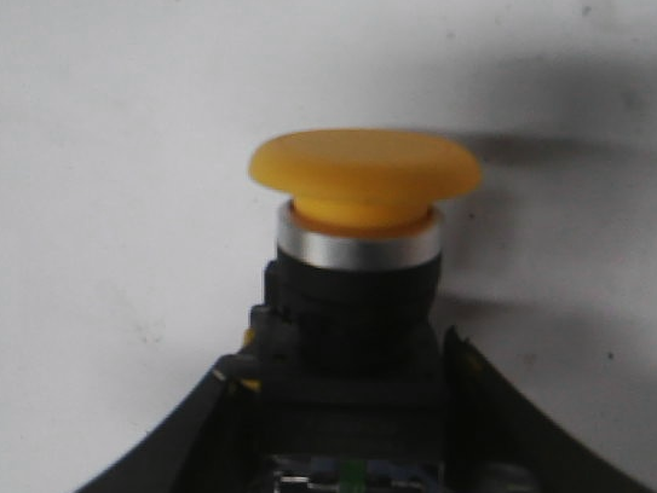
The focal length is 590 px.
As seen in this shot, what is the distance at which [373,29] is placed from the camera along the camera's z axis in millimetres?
131

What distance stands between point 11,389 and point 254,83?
11.5 centimetres

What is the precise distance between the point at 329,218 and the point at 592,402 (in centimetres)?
8.4

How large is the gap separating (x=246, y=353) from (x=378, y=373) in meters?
0.023

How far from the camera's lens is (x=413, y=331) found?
0.102 meters

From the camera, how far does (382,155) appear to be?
88 millimetres

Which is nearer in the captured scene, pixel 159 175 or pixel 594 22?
pixel 594 22

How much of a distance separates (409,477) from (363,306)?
0.032 m

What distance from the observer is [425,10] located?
127mm

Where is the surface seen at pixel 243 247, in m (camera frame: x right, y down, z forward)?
(-0.021, 0.000, 0.149)

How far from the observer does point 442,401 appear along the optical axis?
9.5cm

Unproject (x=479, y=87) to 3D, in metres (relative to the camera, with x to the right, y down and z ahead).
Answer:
(0.033, -0.034, 0.127)

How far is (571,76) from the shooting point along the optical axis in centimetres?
12.2

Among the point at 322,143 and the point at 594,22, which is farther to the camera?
the point at 594,22

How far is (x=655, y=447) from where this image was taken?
13.3cm

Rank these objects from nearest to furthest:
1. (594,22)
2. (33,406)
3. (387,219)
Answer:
(387,219) → (594,22) → (33,406)

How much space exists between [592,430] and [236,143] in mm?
106

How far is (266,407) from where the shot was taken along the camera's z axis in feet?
0.318

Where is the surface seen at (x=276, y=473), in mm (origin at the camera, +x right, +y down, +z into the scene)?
(-9, 39, 103)

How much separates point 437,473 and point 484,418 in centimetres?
1.8

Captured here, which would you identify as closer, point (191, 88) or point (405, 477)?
point (405, 477)

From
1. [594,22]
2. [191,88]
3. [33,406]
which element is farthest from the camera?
[33,406]

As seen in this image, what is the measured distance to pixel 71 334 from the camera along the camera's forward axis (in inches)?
6.58
